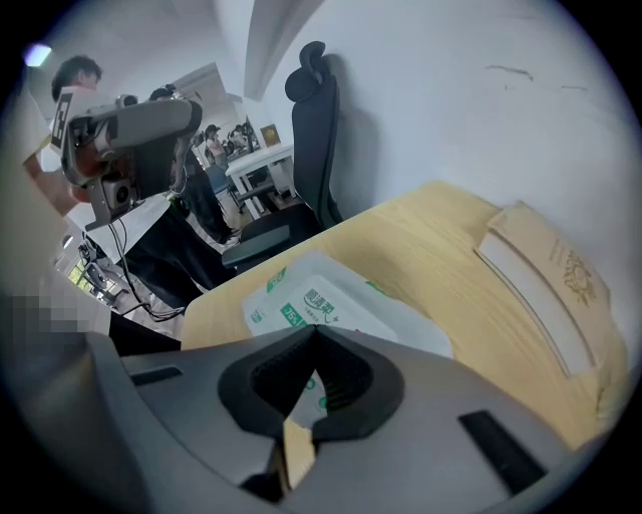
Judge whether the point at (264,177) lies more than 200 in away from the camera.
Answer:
No.
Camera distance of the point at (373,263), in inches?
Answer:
It's roughly 7.8 in from the lens.
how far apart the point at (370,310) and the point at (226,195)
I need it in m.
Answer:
About 3.356 m.
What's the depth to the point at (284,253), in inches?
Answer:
Roughly 10.1 in.
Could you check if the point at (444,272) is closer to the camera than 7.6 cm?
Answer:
No.
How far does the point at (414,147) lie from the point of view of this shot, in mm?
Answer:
Its depth is about 305 mm.
